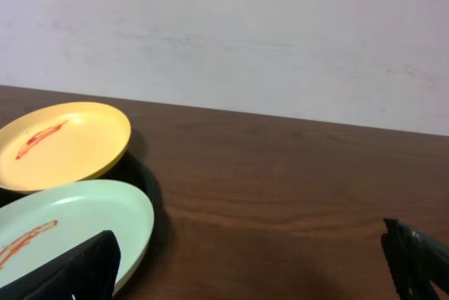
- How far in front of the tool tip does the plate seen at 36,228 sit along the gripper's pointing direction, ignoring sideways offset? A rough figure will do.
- Close to 14 cm.
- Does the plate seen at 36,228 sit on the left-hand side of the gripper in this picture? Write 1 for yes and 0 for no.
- 1
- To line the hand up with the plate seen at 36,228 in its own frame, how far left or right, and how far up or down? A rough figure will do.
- Move the gripper 22 cm to the left and 12 cm down.
